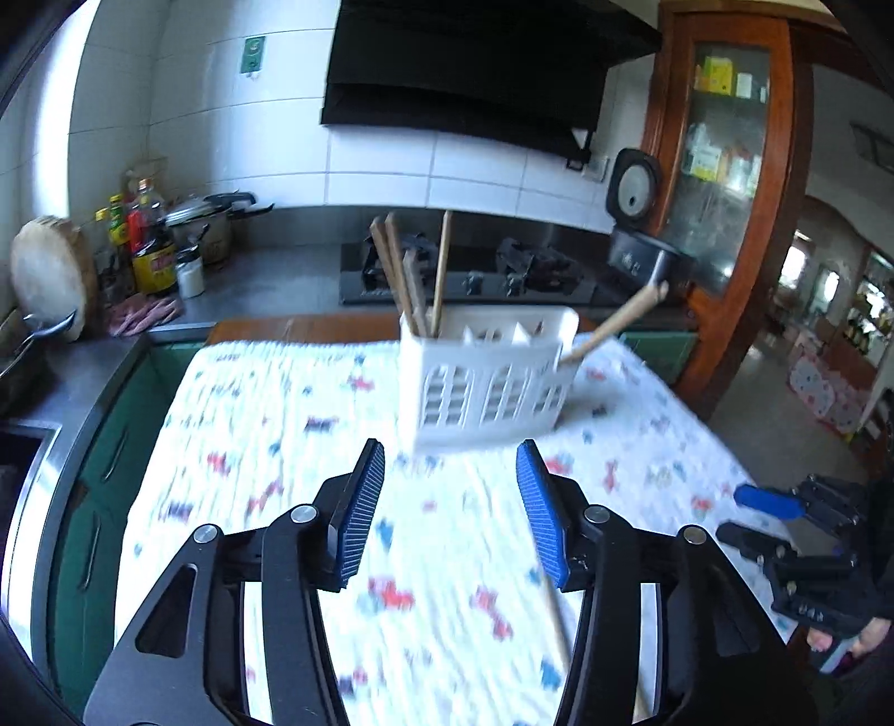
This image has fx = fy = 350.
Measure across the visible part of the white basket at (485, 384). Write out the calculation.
True span ≈ 15.3 cm
Edge pixels: (488, 306), (488, 445)
Apparent span = 445 - 306 = 139 px
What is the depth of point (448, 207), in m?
1.078
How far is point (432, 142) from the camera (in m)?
0.929
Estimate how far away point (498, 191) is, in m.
1.084
